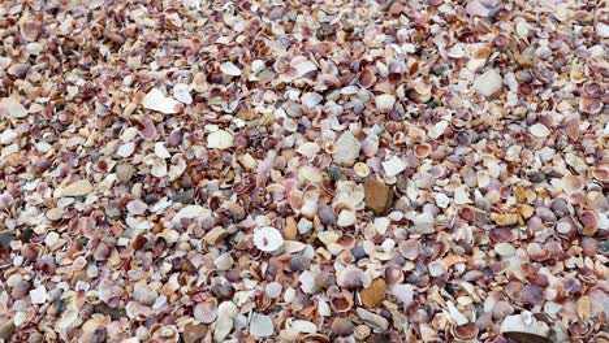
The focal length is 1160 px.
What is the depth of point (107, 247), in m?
1.301
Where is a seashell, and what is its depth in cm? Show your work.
Location: (162, 103)
Edge pixels: (145, 96), (181, 109)
Size in the image = √((181 − 145)² + (109 − 96)²) = 38 px
Physical size ≈ 4.7 cm
Depth = focal length × physical size / size in the image = 1160 × 4.7 / 38 = 143.5 cm
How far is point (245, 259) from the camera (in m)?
1.277
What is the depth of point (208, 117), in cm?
138.7
